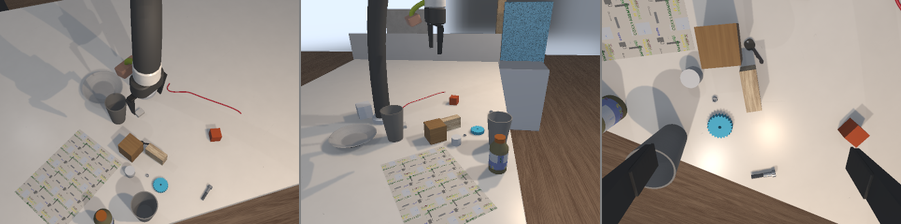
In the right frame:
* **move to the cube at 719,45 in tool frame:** Left: 5.2 centimeters / up: 2.2 centimeters / forward: 23.4 centimeters.
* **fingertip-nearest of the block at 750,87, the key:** The block.
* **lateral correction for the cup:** Left.
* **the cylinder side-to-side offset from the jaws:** Left: 10.9 centimeters.
